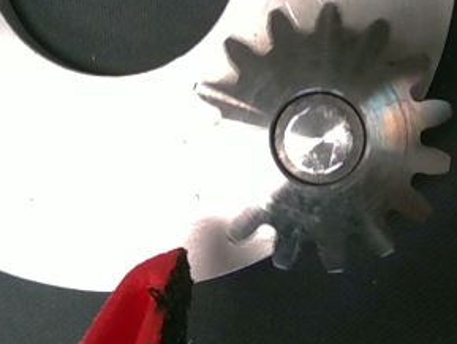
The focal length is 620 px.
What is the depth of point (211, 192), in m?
0.12
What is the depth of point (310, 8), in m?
0.12
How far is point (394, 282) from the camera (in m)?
0.13
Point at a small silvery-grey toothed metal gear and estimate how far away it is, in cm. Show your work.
Pixel: (342, 113)
Edges: (310, 31), (355, 244)
Size in pixels = sqrt((355 - 310)^2 + (244 - 31)^2) = 218 px
True size ≈ 3.4 cm
Depth = focal length * true size / size in pixels = 620 * 3.4 / 218 = 9.7 cm
